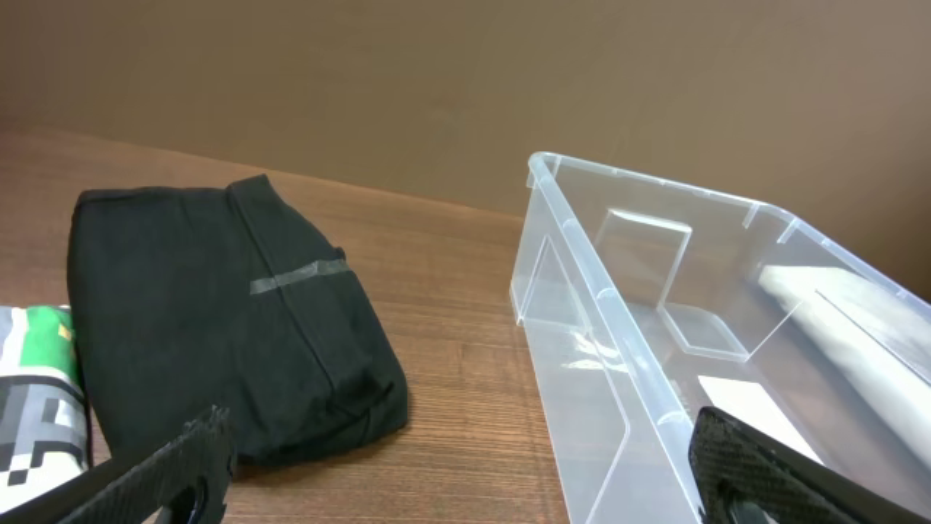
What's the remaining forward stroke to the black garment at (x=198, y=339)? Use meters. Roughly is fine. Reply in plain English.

The approach-axis offset between the TCP and the black garment at (x=198, y=339) is 0.16 meters.

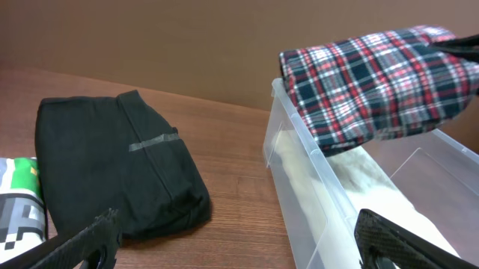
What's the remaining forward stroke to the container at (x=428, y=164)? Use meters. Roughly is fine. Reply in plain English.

The approach-axis offset between the TCP and the container at (x=428, y=164) is 0.26 meters.

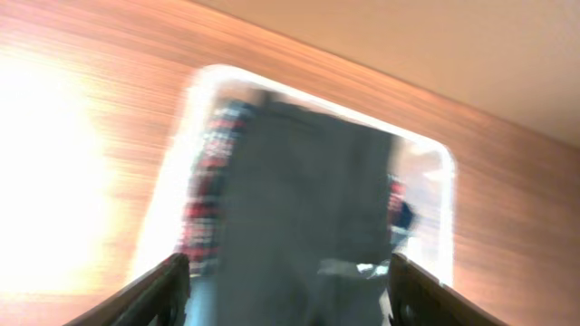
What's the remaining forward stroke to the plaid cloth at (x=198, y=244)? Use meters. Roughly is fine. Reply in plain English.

The approach-axis offset between the TCP and the plaid cloth at (x=198, y=244) is 0.12 meters.

